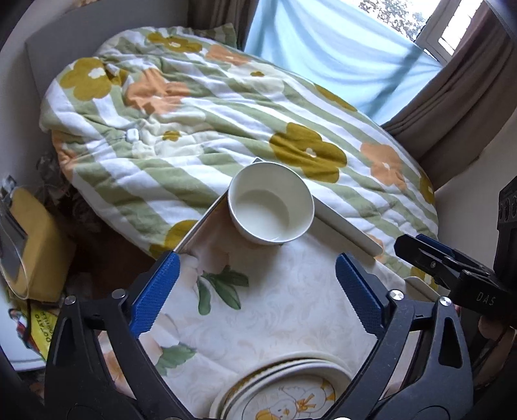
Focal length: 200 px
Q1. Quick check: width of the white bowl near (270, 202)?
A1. It's about 11.3 centimetres across.

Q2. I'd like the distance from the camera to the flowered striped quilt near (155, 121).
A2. It's roughly 55.7 centimetres from the lens.

